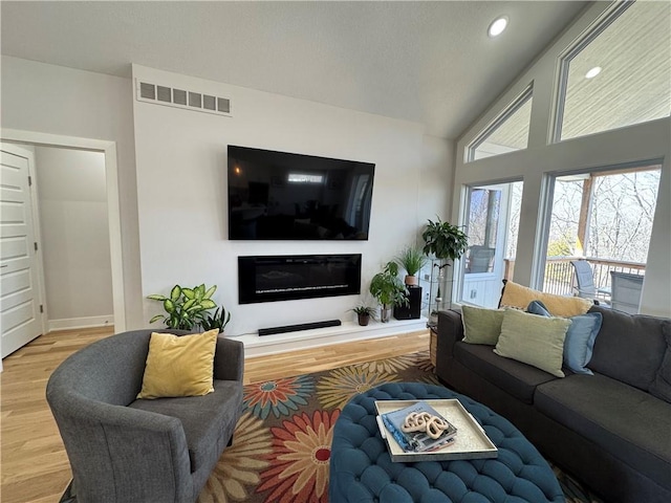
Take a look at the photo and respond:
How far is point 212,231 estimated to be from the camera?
305 cm

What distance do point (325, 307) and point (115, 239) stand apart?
95.5 inches

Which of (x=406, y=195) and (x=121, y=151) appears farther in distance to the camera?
(x=406, y=195)

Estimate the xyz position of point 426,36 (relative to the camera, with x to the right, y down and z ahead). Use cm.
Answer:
(90, -214, 279)

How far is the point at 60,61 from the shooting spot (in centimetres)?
258

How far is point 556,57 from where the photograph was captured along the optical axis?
10.2 feet

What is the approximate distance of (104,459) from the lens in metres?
1.14

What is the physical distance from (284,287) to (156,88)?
7.91 feet

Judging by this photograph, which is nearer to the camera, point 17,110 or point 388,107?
point 17,110

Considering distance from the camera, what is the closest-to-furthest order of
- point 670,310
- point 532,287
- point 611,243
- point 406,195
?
point 670,310, point 611,243, point 532,287, point 406,195

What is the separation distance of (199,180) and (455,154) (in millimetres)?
3759

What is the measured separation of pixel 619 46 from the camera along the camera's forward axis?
108 inches

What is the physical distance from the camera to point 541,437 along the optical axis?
1.77m

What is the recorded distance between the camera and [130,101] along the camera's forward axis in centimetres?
285

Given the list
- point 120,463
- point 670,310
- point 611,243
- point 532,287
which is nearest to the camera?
point 120,463

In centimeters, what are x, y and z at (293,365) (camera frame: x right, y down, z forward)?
(-44, 118, 293)

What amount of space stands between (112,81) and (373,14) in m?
2.60

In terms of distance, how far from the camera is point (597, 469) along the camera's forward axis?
1504mm

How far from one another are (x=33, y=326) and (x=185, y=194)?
2448 millimetres

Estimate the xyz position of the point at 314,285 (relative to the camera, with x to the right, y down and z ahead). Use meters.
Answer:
(-0.28, 0.44, 3.61)

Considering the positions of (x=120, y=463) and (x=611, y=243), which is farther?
(x=611, y=243)

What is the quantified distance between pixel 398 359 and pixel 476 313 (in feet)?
3.54

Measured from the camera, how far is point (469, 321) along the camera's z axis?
7.86 feet
